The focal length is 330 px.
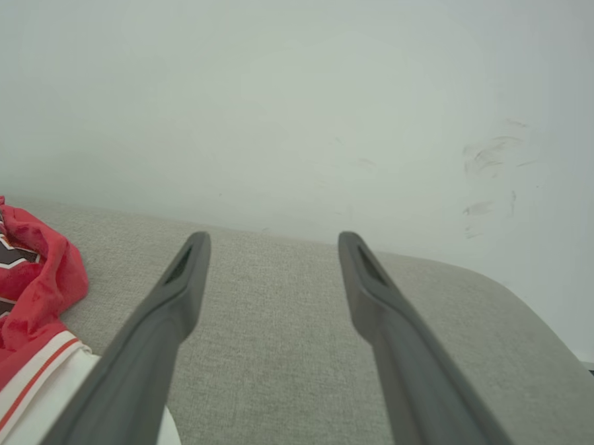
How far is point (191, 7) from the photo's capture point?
0.436 meters

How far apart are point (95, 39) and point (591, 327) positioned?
108.0 centimetres

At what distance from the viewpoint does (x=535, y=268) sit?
63.2cm

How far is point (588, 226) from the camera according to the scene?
595 millimetres

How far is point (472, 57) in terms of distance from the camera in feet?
1.554

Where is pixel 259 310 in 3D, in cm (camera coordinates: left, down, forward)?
(3.2, 7.5, 27.1)

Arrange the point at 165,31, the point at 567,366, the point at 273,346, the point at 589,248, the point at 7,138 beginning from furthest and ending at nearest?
the point at 589,248
the point at 7,138
the point at 165,31
the point at 567,366
the point at 273,346

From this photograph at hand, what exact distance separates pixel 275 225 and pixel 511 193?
0.405 m

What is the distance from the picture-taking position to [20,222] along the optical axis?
0.754 feet

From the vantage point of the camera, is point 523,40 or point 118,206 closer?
point 523,40

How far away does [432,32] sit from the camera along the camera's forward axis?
0.459 meters

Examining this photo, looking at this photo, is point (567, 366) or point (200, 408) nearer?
point (200, 408)

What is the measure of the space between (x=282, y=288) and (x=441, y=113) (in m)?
0.384

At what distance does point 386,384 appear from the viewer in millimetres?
72

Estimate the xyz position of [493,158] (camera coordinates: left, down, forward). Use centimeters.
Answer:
(-31.6, -10.3, 53.8)

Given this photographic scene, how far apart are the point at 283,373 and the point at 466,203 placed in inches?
18.87

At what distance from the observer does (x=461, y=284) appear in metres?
0.395

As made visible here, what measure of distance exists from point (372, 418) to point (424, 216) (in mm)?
433

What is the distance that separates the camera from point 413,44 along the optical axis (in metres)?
0.465

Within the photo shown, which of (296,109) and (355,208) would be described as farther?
(355,208)

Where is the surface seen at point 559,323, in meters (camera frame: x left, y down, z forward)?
(-0.548, 0.210, 0.695)

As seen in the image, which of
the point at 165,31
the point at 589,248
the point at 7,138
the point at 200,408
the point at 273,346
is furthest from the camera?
the point at 589,248

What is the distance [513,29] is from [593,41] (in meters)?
0.123
